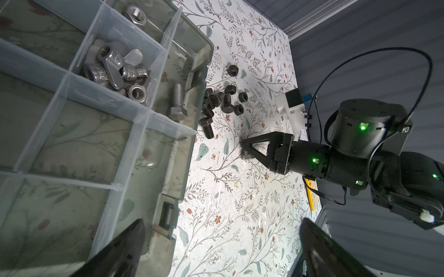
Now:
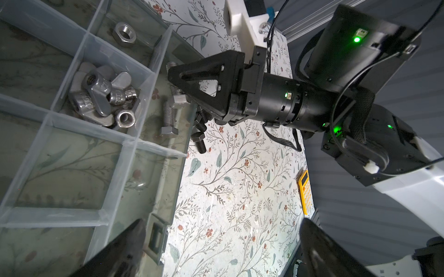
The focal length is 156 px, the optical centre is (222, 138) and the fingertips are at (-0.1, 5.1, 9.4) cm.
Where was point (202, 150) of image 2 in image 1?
[209, 135]
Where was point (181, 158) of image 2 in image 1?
[191, 139]
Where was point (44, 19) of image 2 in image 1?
out of view
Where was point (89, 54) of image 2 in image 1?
[102, 31]
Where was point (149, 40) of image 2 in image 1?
[158, 26]
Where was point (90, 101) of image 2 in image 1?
[104, 73]
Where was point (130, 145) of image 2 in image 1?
[142, 119]
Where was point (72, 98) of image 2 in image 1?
[87, 69]
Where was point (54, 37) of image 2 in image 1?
[70, 12]
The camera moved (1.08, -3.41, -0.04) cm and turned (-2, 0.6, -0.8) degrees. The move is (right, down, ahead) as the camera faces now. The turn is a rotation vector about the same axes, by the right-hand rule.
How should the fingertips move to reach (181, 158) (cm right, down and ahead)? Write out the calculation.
In image 1: (191, 139)
Lens distortion: small
With the camera's turn undone = (191, 139) rotated by (2, -0.6, 0.8) degrees = (189, 133)
Shift in y = 133 - 158 = -25 px
Pixels from centre = 133 - 138 = -5 px
Depth = (focal length × move down - pixels from centre × move ahead) / shift = (156 × (-3.41) - (-5) × (-0.04)) / (-25) = (-531.96 - 0.2) / (-25) = -532.16 / (-25) = 21.3 cm
Right of the camera ≈ -5.5 cm
Down from the camera ≈ 2.6 cm
From the fingertips = (right, down, depth) - fingertips = (-5.5, 2.6, 21.3) - (-0.1, 5.1, 9.4) = (-5.4, -2.5, 11.9) cm
Would the fingertips close on that exact spot? no
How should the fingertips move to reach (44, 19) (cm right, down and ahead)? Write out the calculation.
In image 1: out of view, so can't triangulate
Depth by eye ≈ 13.1 cm
Right of the camera ≈ -14.9 cm
Down from the camera ≈ -9.4 cm
From the fingertips = (right, down, depth) - fingertips = (-14.9, -9.4, 13.1) - (-0.1, 5.1, 9.4) = (-14.8, -14.5, 3.7) cm
Would the fingertips close on that exact spot? no
